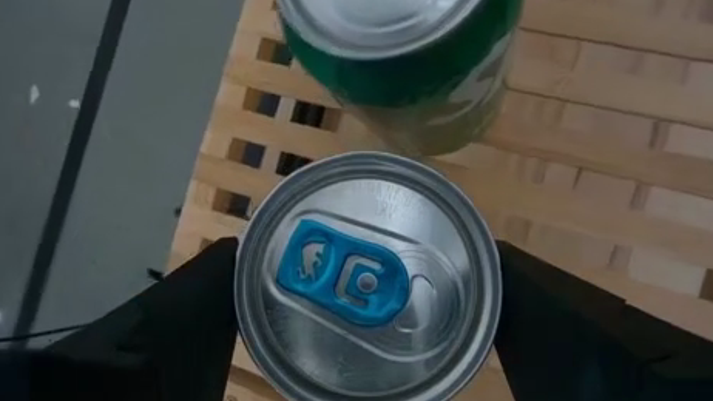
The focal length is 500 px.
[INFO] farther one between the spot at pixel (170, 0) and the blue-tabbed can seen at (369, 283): the spot at pixel (170, 0)
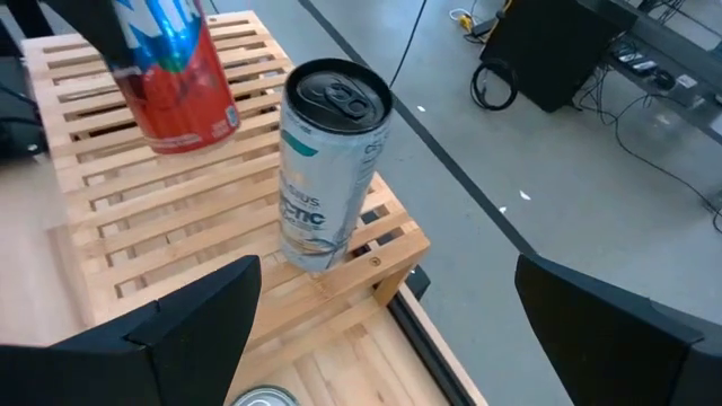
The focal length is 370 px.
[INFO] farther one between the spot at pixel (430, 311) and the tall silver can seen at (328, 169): the spot at pixel (430, 311)
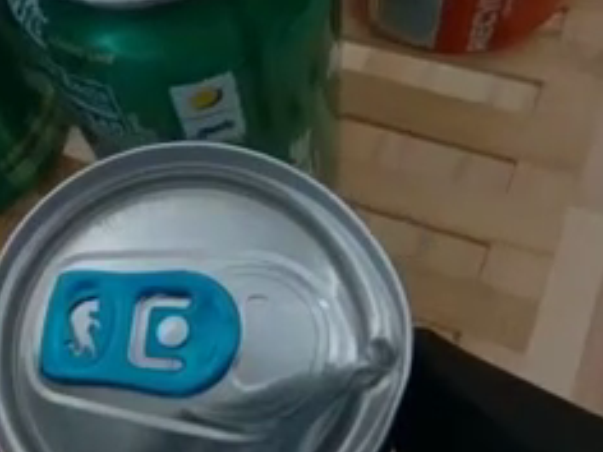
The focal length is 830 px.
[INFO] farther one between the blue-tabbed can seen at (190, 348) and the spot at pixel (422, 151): the spot at pixel (422, 151)
